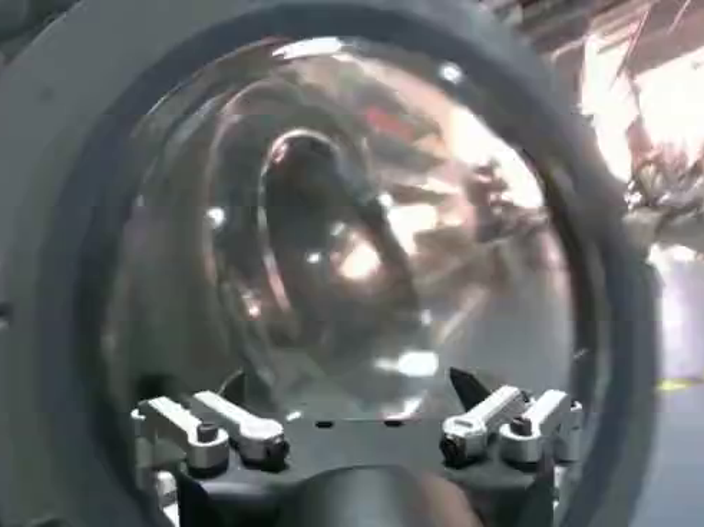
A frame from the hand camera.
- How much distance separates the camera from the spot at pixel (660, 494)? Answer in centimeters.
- 95.7 centimeters from the camera.
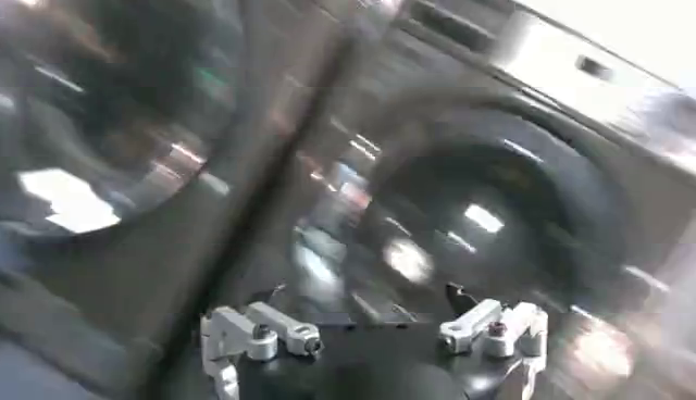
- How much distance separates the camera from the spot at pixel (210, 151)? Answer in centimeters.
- 68.3 centimeters from the camera.
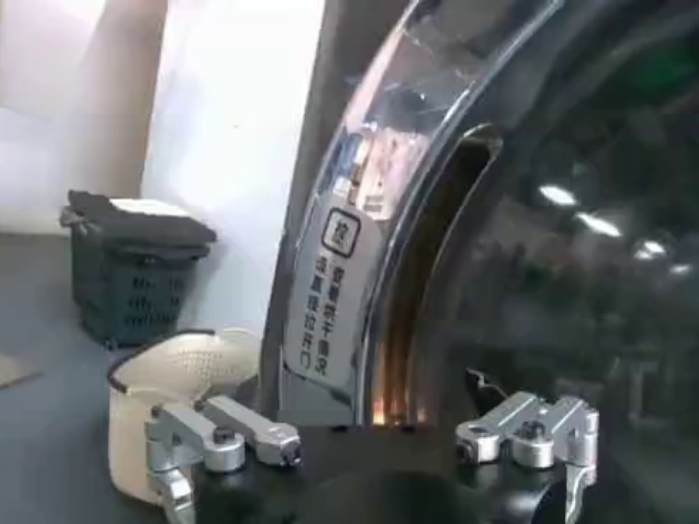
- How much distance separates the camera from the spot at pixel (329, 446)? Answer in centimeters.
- 14.6 centimeters from the camera.
